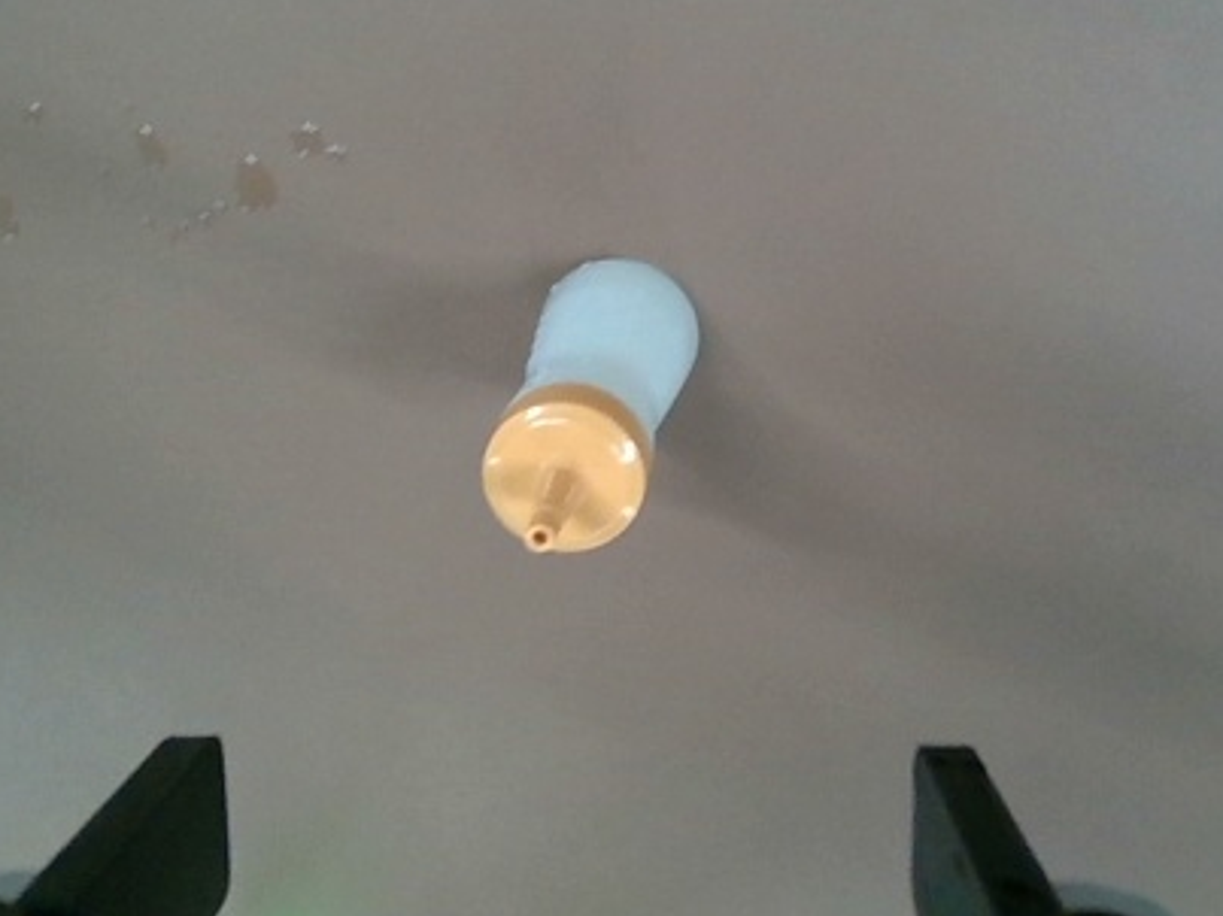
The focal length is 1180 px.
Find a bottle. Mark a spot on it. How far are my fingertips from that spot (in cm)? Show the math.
Where the fingertips would meet: at (579, 769), depth ≈ 16.4 cm
Bottle: at (572, 450), depth ≈ 37.3 cm
Forward = object depth - fingertip depth = 37.3 - 16.4 = 20.9 cm
Right of the fingertips ≈ -1.6 cm
Down from the fingertips ≈ -2.5 cm
Total distance = sqrt(forward^2 + right^2 + down^2) = sqrt(20.9^2 + (-1.6)^2 + (-2.5)^2) = 21.1 cm
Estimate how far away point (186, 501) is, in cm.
57.5
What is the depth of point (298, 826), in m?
0.630
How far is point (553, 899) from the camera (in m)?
0.630
